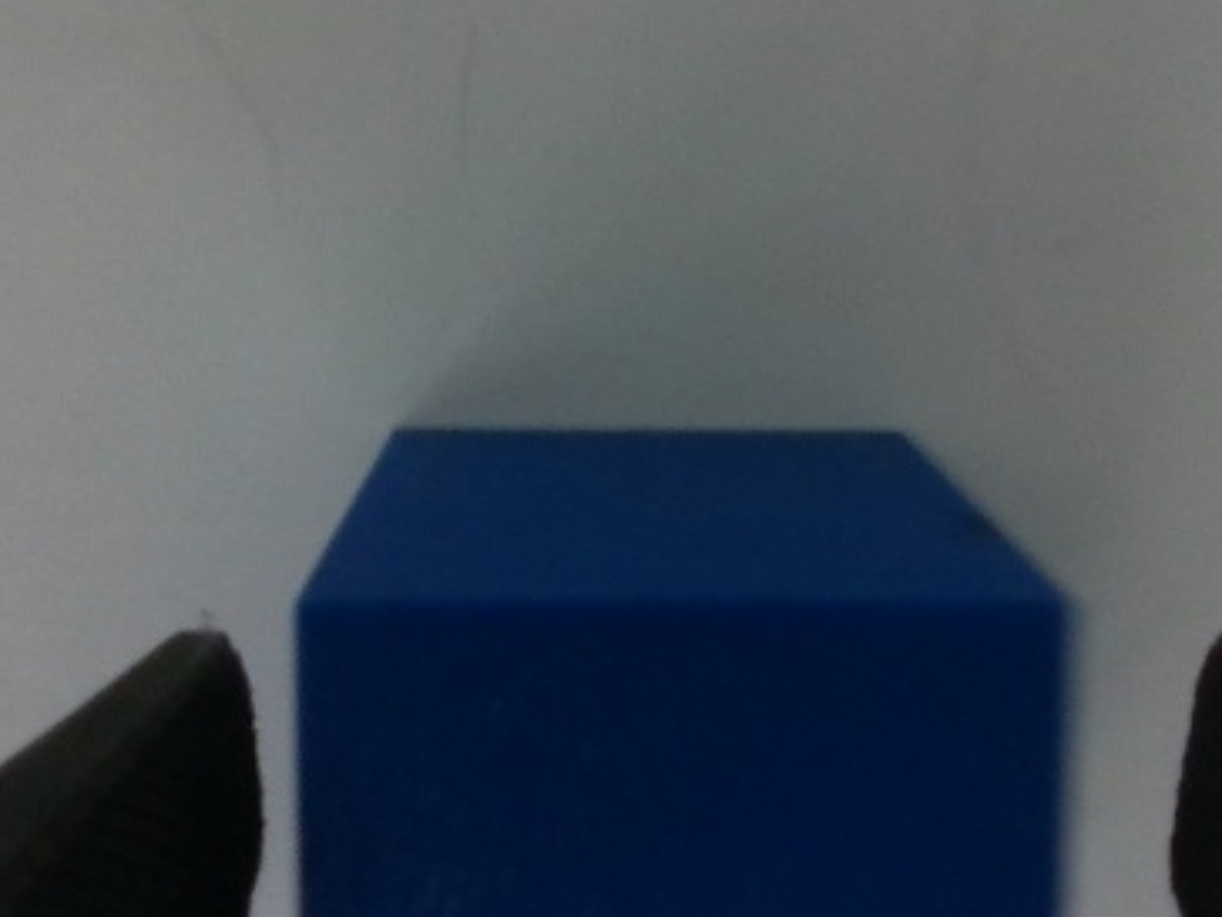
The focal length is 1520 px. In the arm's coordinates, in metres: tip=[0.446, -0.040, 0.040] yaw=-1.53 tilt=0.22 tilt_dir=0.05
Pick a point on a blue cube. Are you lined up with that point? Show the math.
Blue cube: at (686, 707)
Going straight down, the gripper lands at: (720, 754)
Offset right in the image ~ -0.004 m
Offset up in the image ~ 0.012 m
Image right, in the arm's axes = (cos(yaw), sin(yaw)) = (cos(-1.53), sin(-1.53)) = (0.041, -0.999)
Image up, in the arm's axes = (-sin(yaw), cos(yaw)) = (0.999, 0.041)
Move = offset right * image right + offset up * image up = -0.004 * (0.041, -0.999) + 0.012 * (0.999, 0.041) = (0.012, 0.004) m
Goal = tip + move = (0.446, -0.040) + (0.012, 0.004) = (0.458, -0.036) m
Length of the move = sqrt(0.012**2 + 0.004**2) = 0.013 m
Lined up (within 0.02 m)? 0.013 < 0.02, so yes
